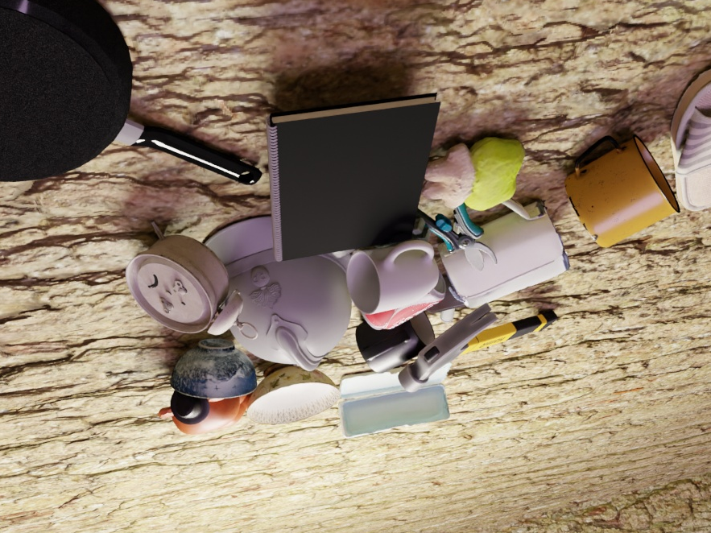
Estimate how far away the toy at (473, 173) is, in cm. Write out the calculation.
Edge pixels: (425, 172), (519, 172)
Actual span ~ 10.0 cm
Span in the image = 519 - 425 = 94 px
Focal length ~ 740 px
Depth = focal length * actual span / span in the image = 740 * 10.0 / 94 = 78.7 cm
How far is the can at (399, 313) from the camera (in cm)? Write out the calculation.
Edge pixels: (369, 325), (446, 286)
Actual span ~ 11.3 cm
Span in the image = sqrt((446 - 369)**2 + (325 - 286)**2) = 86 px
Depth = focal length * actual span / span in the image = 740 * 11.3 / 86 = 97.2 cm
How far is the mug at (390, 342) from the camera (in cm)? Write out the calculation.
Edge pixels: (357, 345), (434, 336)
Actual span ~ 10.9 cm
Span in the image = sqrt((434 - 357)**2 + (345 - 336)**2) = 78 px
Depth = focal length * actual span / span in the image = 740 * 10.9 / 78 = 103.4 cm
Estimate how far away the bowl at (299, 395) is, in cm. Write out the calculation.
Edge pixels: (246, 414), (339, 389)
Actual span ~ 14.7 cm
Span in the image = sqrt((339 - 246)**2 + (414 - 389)**2) = 96 px
Depth = focal length * actual span / span in the image = 740 * 14.7 / 96 = 113.3 cm
